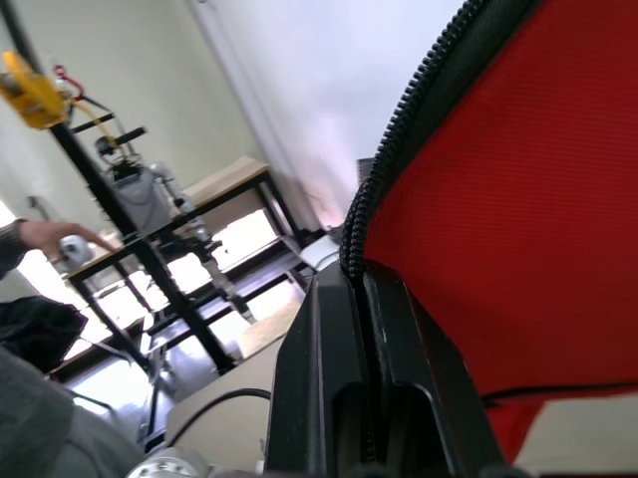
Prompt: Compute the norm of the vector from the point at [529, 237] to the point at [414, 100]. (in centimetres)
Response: 4.9

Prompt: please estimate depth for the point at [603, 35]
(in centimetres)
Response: 7.9

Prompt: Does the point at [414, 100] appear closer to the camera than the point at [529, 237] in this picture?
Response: Yes

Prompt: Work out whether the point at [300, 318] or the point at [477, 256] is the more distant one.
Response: point at [477, 256]

